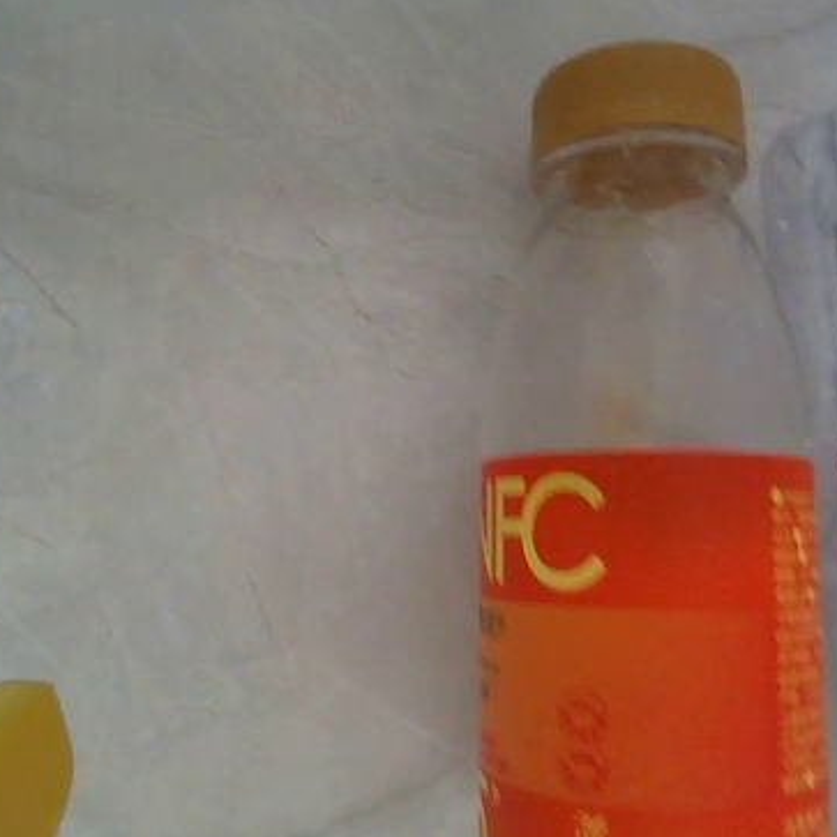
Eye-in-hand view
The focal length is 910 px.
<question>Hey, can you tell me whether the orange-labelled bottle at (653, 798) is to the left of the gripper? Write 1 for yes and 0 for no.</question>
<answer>0</answer>
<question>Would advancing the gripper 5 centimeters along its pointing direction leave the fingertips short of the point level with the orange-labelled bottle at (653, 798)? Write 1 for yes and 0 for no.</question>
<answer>0</answer>
